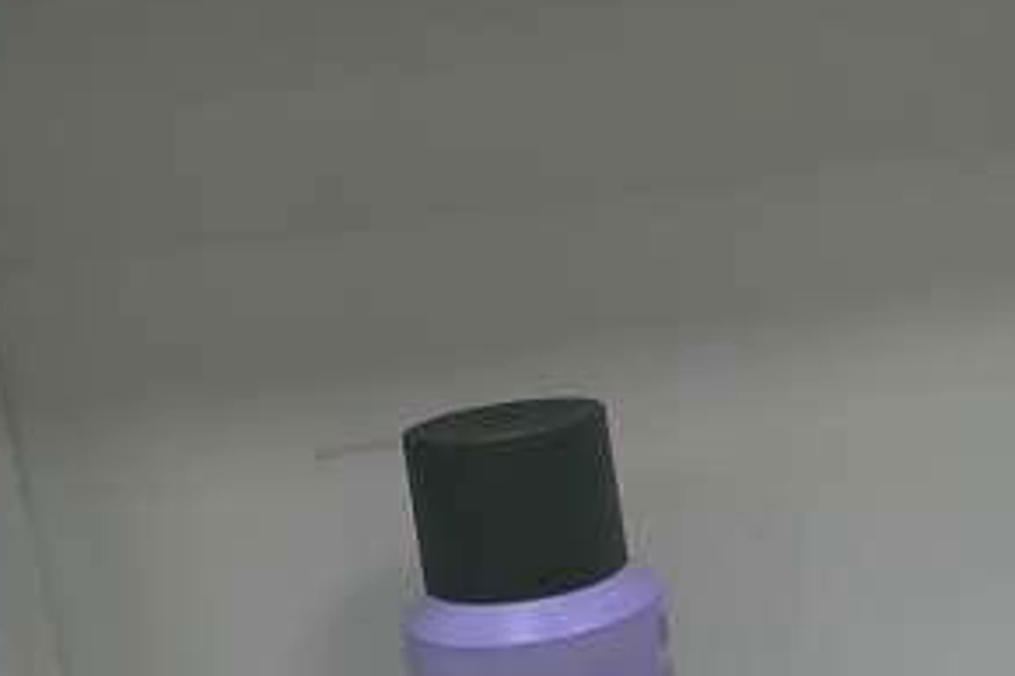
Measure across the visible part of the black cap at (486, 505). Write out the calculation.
Actual size ≈ 3.3 cm
Endpoints: (414, 517), (614, 485)
Size in the image = √((614 − 414)² + (517 − 485)²) = 203 px
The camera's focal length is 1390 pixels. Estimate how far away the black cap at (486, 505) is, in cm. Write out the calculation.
Depth = focal length × actual size ÷ size in the image = 1390 × 3.3 ÷ 203 = 22.6 cm
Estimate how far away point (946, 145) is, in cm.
27.9
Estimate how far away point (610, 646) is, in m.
0.22
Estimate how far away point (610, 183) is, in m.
0.27
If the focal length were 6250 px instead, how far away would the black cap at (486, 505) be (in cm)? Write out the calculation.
Depth = focal length × actual size ÷ size in the image = 6250 × 3.3 ÷ 203 = 101.6 cm
